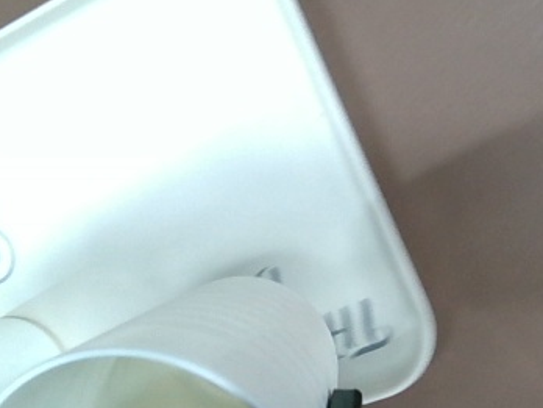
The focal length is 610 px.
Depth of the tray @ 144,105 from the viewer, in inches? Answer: 11.4
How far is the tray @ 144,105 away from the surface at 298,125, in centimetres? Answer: 7.4
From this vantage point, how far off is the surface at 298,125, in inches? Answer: 10.5
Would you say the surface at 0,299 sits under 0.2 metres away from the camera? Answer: nope
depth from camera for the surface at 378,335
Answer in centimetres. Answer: 27.4
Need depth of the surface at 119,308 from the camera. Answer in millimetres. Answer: 317
